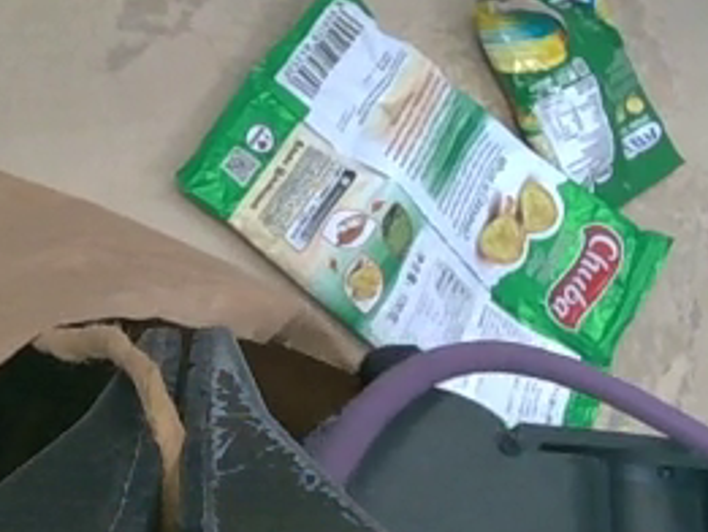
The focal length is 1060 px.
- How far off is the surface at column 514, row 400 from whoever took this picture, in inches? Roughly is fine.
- about 26 in
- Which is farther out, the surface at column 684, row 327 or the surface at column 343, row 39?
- the surface at column 684, row 327
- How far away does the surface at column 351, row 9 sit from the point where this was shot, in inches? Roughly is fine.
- about 26 in
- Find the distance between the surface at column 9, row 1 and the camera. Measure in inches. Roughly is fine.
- about 22 in
